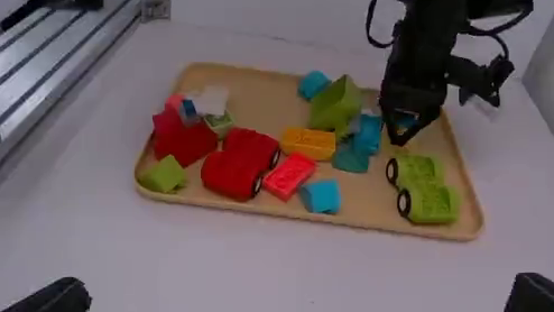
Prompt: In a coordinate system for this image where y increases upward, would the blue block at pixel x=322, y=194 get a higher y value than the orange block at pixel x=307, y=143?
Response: no

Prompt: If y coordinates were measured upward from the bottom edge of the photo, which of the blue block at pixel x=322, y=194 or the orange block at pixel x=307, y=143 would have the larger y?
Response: the orange block

